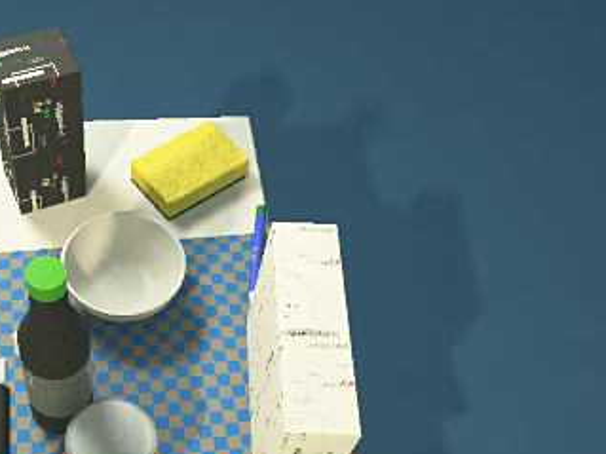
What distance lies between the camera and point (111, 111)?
6.948ft

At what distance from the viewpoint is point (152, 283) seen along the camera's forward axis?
34.31 inches

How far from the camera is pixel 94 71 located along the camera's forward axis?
2.190 meters

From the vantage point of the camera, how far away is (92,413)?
0.664 m

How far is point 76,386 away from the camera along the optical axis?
696 millimetres

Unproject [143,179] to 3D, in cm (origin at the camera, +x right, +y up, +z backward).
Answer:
(-17.6, 5.3, -92.5)

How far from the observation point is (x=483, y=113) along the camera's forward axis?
2.334 metres

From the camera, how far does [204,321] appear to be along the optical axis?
0.862 meters

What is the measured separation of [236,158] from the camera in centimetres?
95.8

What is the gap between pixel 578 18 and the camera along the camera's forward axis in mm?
2629
